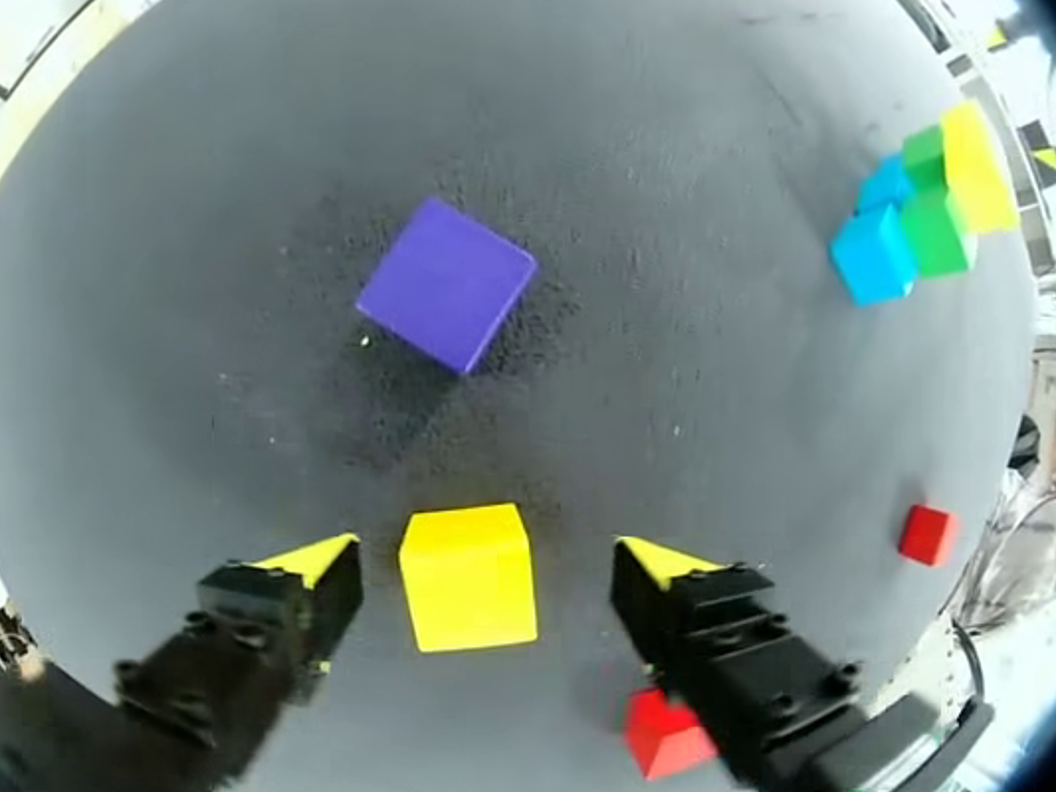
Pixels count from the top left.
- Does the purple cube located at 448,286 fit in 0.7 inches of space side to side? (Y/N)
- N
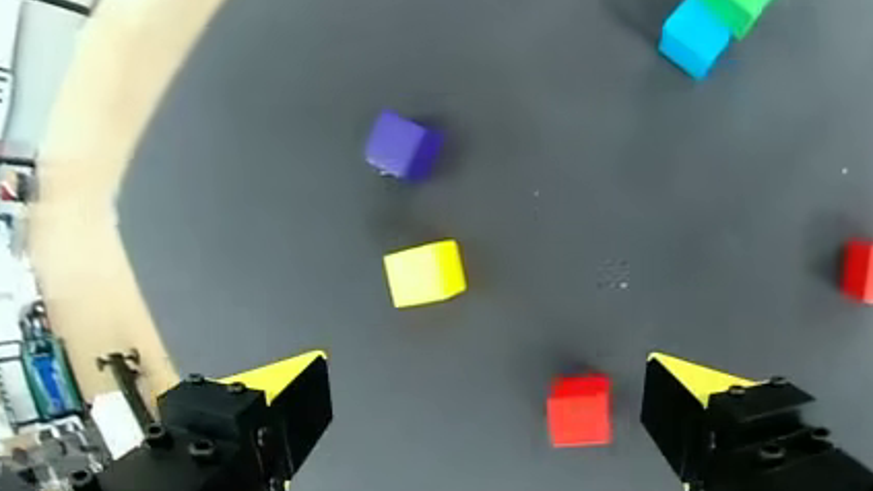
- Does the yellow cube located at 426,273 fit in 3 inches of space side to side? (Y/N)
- Y
